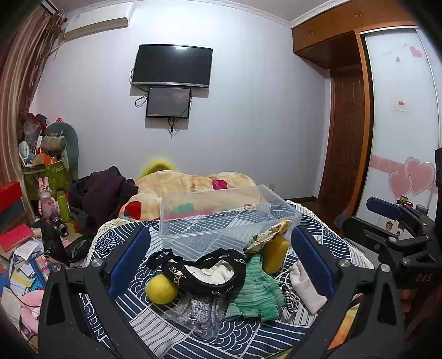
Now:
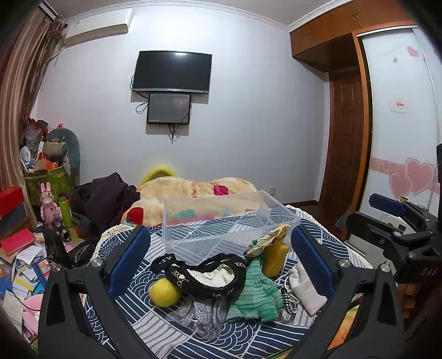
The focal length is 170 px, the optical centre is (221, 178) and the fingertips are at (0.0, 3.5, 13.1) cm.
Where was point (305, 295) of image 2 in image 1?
[306, 294]
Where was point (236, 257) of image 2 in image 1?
[235, 253]
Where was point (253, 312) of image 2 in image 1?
[253, 310]
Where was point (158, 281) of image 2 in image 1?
[154, 277]
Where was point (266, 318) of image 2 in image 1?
[267, 317]
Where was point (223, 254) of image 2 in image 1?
[222, 250]
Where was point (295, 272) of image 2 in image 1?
[296, 269]
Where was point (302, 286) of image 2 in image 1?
[303, 284]
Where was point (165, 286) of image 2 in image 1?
[162, 282]
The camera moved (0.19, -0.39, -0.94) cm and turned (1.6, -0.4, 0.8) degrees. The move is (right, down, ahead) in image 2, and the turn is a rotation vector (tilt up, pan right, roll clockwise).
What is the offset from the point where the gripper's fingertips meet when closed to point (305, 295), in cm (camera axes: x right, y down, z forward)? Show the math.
Match in image 1: (306, 294)
Lens distortion: too large to triangulate
Estimated depth ~ 18.4 cm
Right of the camera ~ 12.4 cm
Down from the camera ~ 17.3 cm
From the fingertips = (right, down, depth) - fingertips = (12.4, 17.3, 18.4) - (0.0, 3.5, 13.1) = (12.4, 13.8, 5.3) cm
Would the fingertips close on that exact spot? no
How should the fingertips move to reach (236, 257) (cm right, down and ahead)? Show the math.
Match in image 1: (235, 253)
Lens distortion: small
With the camera's turn undone = (235, 253) rotated by (-1.6, 0.4, -0.8) degrees = (237, 259)
Shift in y = 259 - 257 = 2 px, too small to triangulate
Estimated depth ~ 24.4 cm
Right of the camera ~ 2.3 cm
Down from the camera ~ 12.3 cm
From the fingertips = (right, down, depth) - fingertips = (2.3, 12.3, 24.4) - (0.0, 3.5, 13.1) = (2.3, 8.8, 11.3) cm
Would the fingertips close on that exact spot? no
